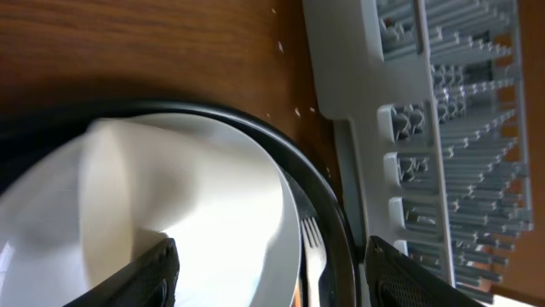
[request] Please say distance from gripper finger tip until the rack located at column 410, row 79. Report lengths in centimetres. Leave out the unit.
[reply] 18.6
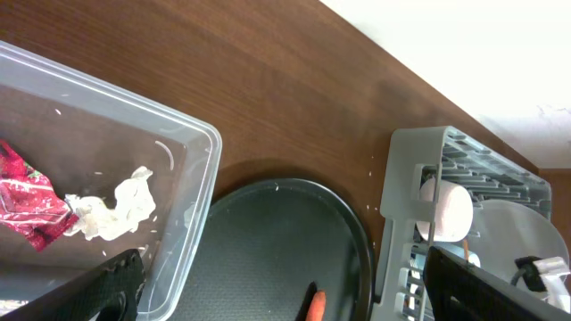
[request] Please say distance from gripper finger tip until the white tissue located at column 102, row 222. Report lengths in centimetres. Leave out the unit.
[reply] 27.1
